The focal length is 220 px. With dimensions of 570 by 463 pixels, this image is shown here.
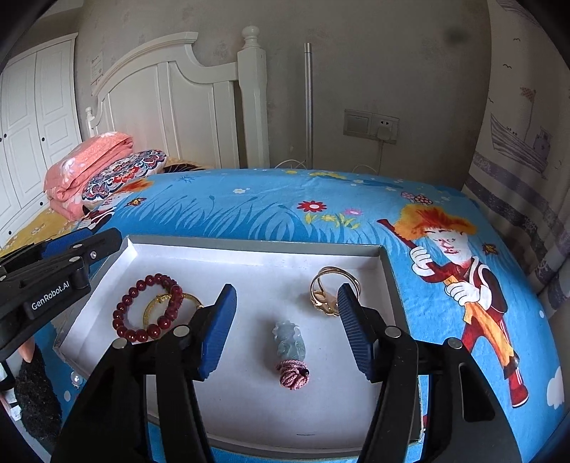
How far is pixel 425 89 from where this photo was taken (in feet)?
1.497

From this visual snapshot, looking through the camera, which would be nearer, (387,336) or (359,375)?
(387,336)

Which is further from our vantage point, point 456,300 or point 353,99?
point 353,99

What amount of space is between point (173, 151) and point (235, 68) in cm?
49.9

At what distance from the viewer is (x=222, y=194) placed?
357 millimetres

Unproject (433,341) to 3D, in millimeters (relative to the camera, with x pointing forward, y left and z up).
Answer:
(143, -128, -92)

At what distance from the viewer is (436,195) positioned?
0.356m

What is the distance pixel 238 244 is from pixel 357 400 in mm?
173

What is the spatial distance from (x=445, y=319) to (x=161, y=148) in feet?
3.886

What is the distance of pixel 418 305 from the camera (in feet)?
0.576

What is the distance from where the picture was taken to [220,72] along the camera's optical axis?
0.595 m

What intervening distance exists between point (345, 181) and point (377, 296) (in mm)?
256

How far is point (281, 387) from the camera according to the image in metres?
0.128

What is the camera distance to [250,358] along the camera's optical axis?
5.72 inches

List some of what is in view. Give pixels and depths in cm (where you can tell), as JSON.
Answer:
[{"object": "gold ring", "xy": [333, 291]}, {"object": "pale jade pendant", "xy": [290, 343], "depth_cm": 14.2}, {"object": "shallow white tray", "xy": [257, 245], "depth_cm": 21.0}, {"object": "curtain", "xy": [527, 177]}, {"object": "pearl", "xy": [74, 379]}]

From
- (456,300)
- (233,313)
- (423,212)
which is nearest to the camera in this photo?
(233,313)

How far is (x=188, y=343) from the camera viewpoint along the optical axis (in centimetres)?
6.9

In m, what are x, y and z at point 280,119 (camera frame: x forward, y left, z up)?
(0.695, 0.021, 0.405)
